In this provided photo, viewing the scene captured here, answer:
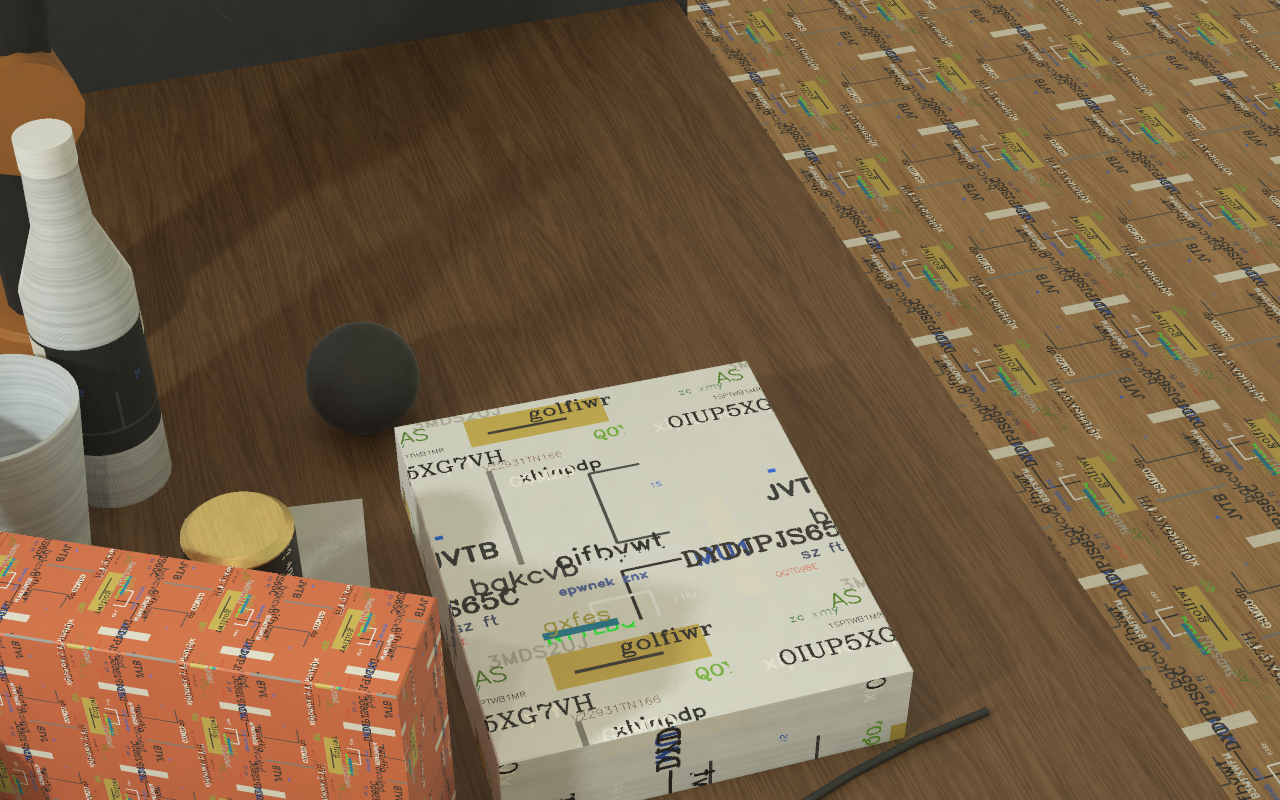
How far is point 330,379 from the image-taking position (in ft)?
3.695

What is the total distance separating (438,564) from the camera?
101.3 cm

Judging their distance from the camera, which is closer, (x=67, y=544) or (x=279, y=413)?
(x=67, y=544)

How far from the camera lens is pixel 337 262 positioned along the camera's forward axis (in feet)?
4.269

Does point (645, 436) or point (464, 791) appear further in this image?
point (645, 436)

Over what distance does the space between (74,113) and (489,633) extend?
395 mm

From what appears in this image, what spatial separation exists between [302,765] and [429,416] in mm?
360

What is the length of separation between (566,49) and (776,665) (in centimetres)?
69.4

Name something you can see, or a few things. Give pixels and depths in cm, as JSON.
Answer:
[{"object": "box", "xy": [645, 591], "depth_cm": 99.8}]

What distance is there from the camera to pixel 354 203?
1354mm

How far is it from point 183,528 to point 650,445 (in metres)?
0.277

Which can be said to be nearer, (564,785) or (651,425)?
(564,785)

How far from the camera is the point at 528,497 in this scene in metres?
1.052

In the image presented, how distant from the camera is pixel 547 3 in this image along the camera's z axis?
1.540 meters

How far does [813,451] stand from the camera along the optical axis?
3.798 feet

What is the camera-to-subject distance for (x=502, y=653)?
3.169ft

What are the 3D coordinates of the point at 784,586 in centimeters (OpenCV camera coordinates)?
(7.4, 9.5, 100.1)

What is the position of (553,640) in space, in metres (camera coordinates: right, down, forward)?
(-0.043, 0.119, 0.972)
